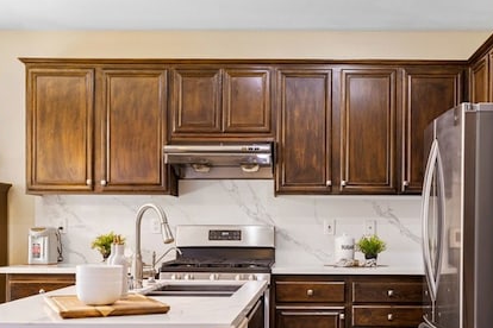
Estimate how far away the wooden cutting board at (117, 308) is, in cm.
169.2
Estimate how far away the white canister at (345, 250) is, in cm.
420.3
